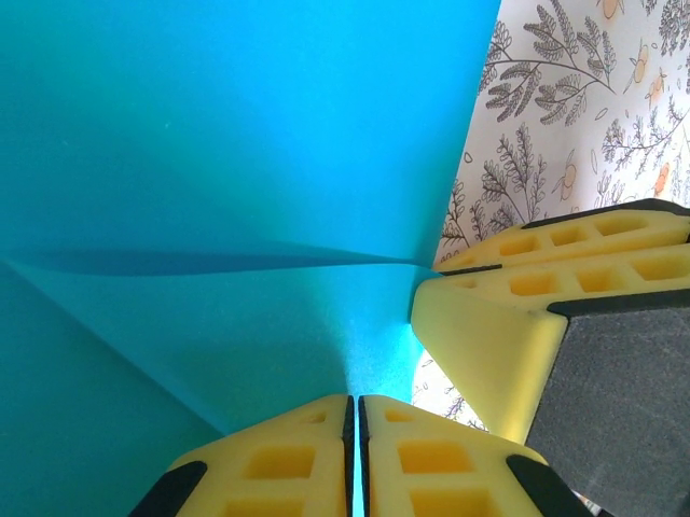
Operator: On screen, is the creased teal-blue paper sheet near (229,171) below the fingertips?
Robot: No.
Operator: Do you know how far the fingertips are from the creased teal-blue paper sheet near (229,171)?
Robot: I estimate 5.9 cm.
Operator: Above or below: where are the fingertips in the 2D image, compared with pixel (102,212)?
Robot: In the 2D image, the fingertips are below pixel (102,212).
